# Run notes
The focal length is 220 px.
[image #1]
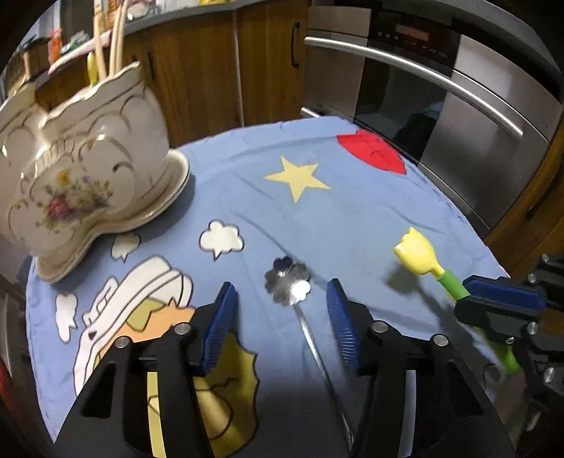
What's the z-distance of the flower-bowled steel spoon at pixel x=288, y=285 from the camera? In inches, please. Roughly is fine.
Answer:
5in
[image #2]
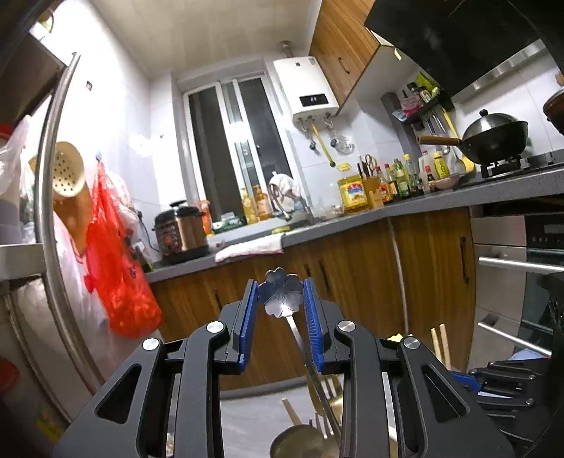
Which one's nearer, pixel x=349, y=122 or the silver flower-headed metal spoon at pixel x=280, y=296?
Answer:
the silver flower-headed metal spoon at pixel x=280, y=296
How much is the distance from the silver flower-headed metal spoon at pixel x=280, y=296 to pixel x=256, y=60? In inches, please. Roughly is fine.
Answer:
81in
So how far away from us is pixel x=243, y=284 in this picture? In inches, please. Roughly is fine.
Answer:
35in
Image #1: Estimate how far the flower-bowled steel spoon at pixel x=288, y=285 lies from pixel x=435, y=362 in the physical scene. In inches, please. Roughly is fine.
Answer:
4in
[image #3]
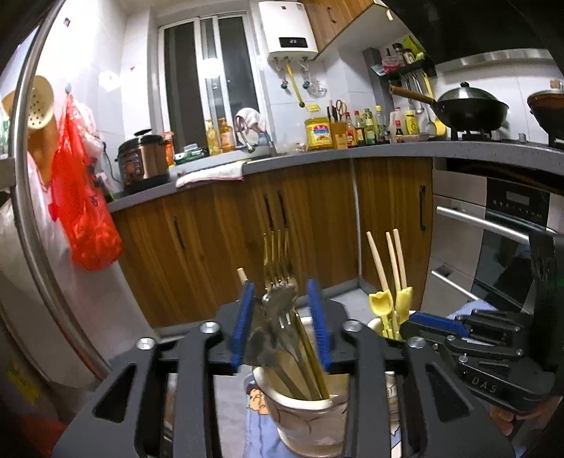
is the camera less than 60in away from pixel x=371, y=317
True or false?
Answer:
true
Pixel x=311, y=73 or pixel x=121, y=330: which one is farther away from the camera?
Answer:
pixel x=311, y=73
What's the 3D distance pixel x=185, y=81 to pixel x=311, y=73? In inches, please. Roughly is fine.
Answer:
37in
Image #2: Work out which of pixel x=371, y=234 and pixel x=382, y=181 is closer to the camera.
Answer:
pixel x=371, y=234
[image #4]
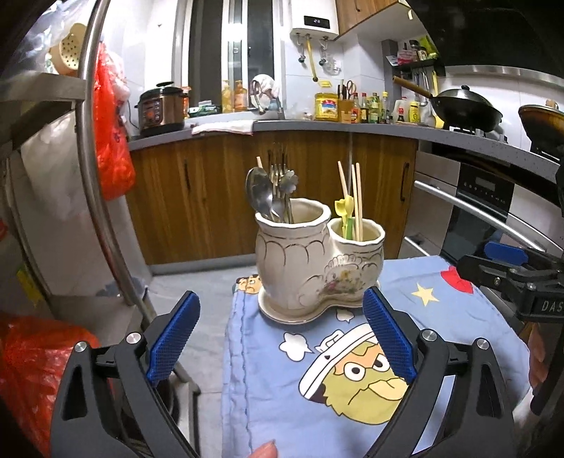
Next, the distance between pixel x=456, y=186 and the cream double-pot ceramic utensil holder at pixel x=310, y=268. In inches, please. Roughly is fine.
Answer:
22in
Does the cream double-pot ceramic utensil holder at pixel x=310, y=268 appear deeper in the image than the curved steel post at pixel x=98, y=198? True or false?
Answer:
false
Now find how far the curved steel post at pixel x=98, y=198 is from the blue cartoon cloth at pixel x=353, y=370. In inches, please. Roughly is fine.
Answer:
18in
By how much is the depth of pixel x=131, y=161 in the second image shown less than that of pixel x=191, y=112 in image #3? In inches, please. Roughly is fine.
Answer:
13in
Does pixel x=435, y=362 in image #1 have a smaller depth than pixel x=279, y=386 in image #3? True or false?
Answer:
true
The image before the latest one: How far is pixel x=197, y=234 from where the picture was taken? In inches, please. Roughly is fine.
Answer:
35in
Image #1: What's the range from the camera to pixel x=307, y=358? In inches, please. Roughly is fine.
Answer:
4in
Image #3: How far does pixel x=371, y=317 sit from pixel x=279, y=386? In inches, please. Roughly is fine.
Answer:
40in
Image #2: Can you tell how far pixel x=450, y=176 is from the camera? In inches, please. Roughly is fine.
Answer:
33in
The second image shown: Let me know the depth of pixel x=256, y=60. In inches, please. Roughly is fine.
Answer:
57in
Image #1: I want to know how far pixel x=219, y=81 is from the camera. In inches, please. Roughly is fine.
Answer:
30in
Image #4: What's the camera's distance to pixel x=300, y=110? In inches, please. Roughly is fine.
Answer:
52in
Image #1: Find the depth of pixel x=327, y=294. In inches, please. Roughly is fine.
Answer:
5in
